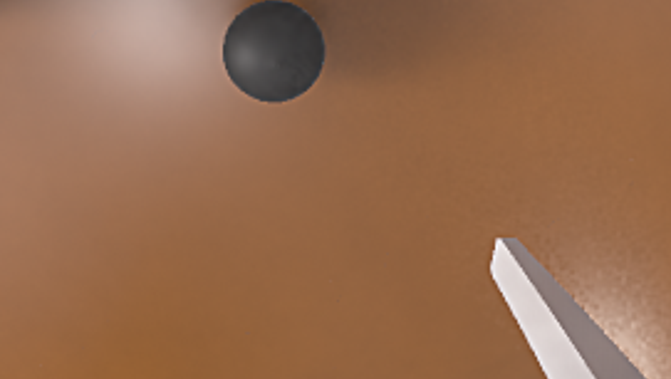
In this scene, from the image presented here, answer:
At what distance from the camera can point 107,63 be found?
0.237 m

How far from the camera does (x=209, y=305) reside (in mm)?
304

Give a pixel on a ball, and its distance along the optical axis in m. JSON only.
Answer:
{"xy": [273, 50], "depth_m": 0.207}

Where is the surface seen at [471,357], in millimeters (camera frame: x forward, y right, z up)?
(351, 83, -102)

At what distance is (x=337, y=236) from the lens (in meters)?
0.295

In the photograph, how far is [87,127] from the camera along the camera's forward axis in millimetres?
249

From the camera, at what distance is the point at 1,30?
8.76 inches

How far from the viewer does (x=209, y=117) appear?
10.08 inches

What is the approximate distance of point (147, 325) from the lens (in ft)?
1.000

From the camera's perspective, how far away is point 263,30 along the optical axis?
0.207m
